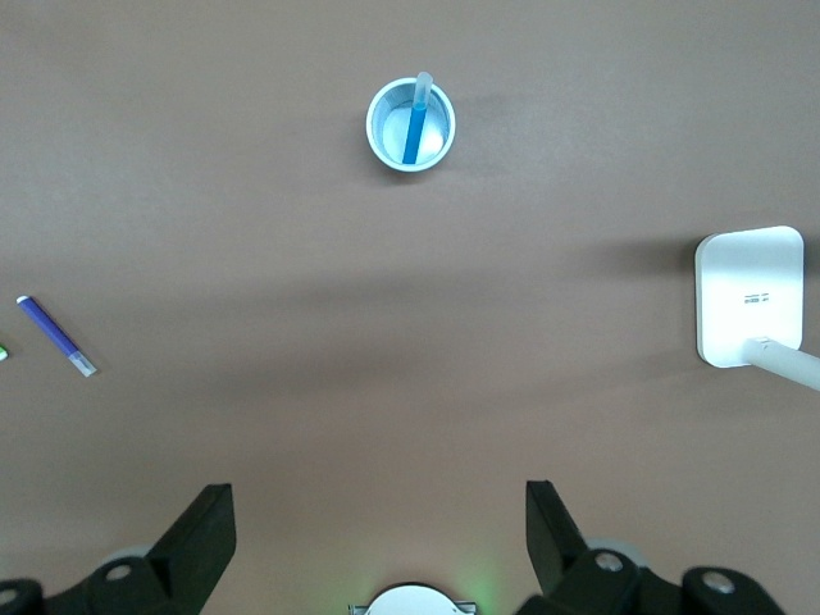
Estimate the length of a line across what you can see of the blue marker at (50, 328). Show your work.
Actual size ≈ 13.5 cm
Edges: (20, 295), (92, 374)
Size in the image = √((92 - 20)² + (374 - 295)²) = 107 px
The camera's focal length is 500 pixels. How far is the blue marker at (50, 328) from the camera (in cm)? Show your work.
Distance = focal length · actual size / size in the image = 500 · 13.5 / 107 = 63.1 cm
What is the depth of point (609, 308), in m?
0.625
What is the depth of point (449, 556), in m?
0.711
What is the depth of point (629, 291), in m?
0.620
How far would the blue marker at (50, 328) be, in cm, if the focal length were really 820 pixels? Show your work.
Distance = focal length · actual size / size in the image = 820 · 13.5 / 107 = 103.5 cm
